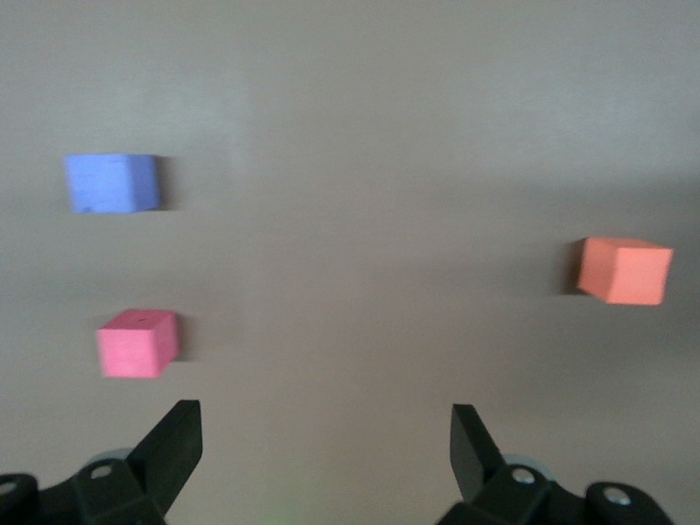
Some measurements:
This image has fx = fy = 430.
depth at the pinkish-red block located at x=137, y=342:
46.8 centimeters
depth at the orange block located at x=625, y=270:
44.8 centimeters
the pinkish-red block located at x=137, y=342 aperture needed:
9.1 centimeters
the purple block located at x=112, y=183 width estimate:
6.0 centimeters
spatial distance the pinkish-red block located at x=137, y=342 to the purple block located at x=112, y=183:
17.4 centimeters
